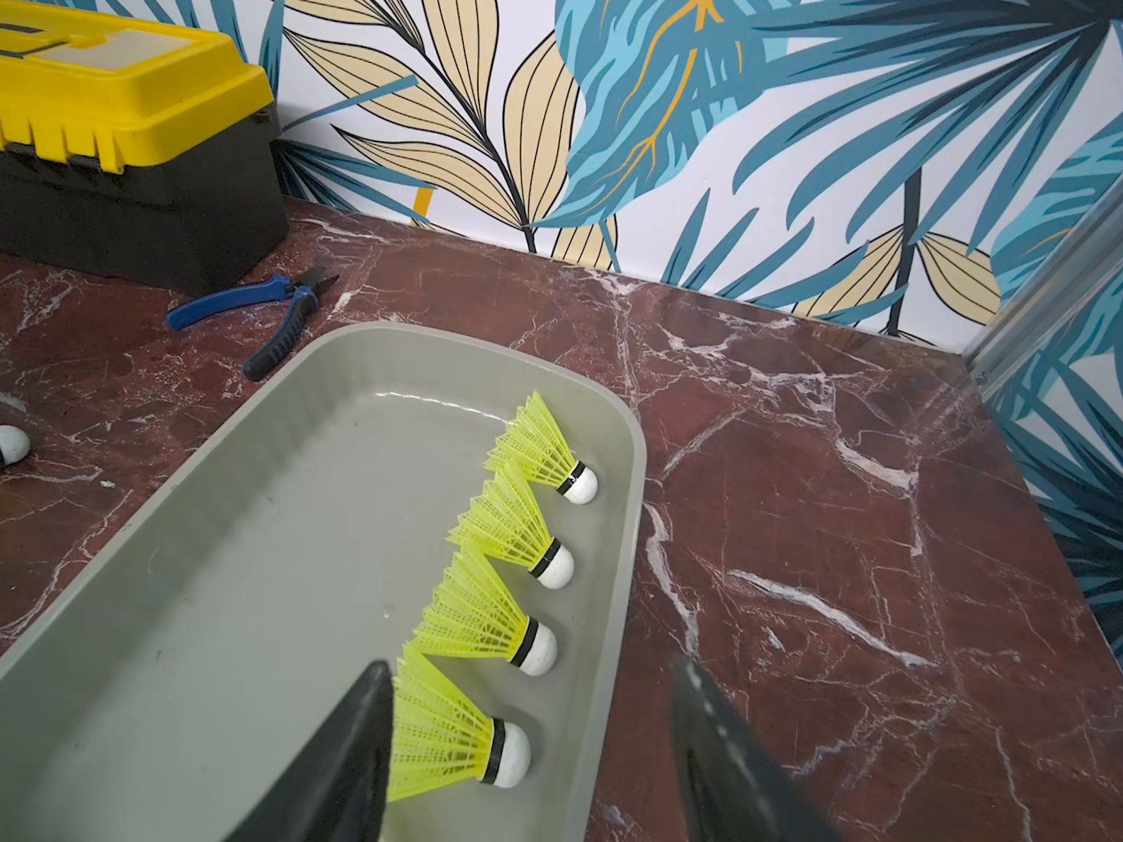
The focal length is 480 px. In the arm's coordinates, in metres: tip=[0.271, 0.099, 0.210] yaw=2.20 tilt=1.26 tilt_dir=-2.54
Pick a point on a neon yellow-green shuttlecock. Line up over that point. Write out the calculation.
Neon yellow-green shuttlecock: pixel (477, 625)
Spot straight below the gripper: (497, 828)
Gap right in the image: about -0.017 m
Gap up in the image: about 0.075 m
Image right, in the arm's axes = (cos(yaw), sin(yaw)) = (cos(2.20), sin(2.20)) = (-0.589, 0.808)
Image up, in the arm's axes = (-sin(yaw), cos(yaw)) = (-0.808, -0.589)
Move = gap right * image right + gap up * image up = -0.017 * (-0.589, 0.808) + 0.075 * (-0.808, -0.589) = (-0.051, -0.058) m
Target = tip + move = (0.271, 0.099) + (-0.051, -0.058) = (0.220, 0.041) m
Length of the move = sqrt((-0.051)^2 + (-0.058)^2) = 0.077 m
Lined up already (within 0.02 m)? 0.077 >= 0.02, so no
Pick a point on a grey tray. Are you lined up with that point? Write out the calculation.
Grey tray: pixel (156, 698)
Spot straight below the gripper: (497, 828)
Gap right in the image: about -0.186 m
Gap up in the image: about 0.047 m
Image right, in the arm's axes = (cos(yaw), sin(yaw)) = (cos(2.20), sin(2.20)) = (-0.589, 0.808)
Image up, in the arm's axes = (-sin(yaw), cos(yaw)) = (-0.808, -0.589)
Move = gap right * image right + gap up * image up = -0.186 * (-0.589, 0.808) + 0.047 * (-0.808, -0.589) = (0.072, -0.178) m
Target = tip + move = (0.271, 0.099) + (0.072, -0.178) = (0.343, -0.079) m
Length of the move = sqrt(0.072^2 + (-0.178)^2) = 0.192 m
Lined up (within 0.02 m)? 0.192 >= 0.02, so no
